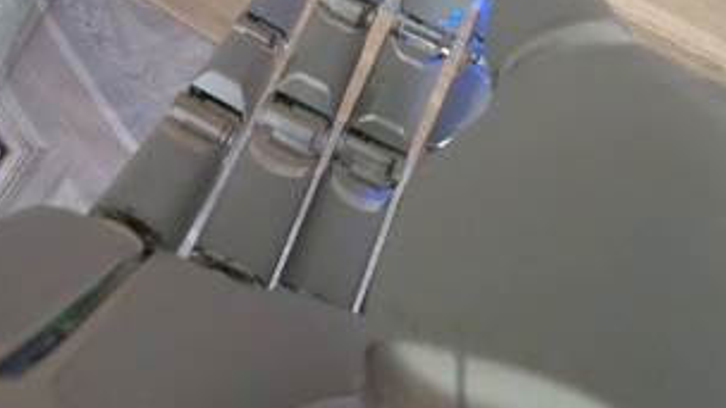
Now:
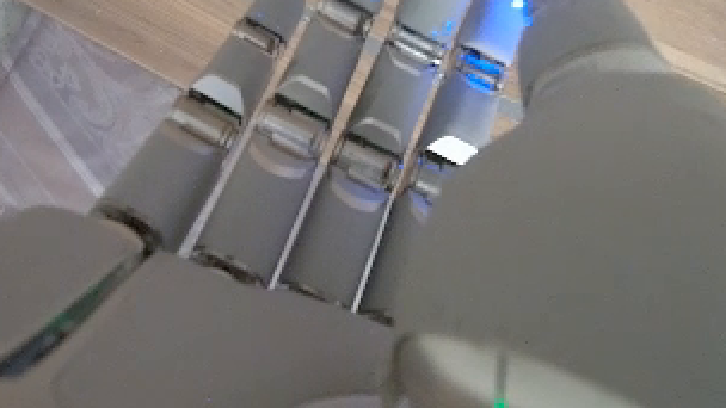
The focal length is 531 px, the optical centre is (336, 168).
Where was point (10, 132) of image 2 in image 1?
[44, 74]
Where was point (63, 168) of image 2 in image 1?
[94, 116]
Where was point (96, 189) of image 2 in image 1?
[127, 141]
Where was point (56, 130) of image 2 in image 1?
[89, 76]
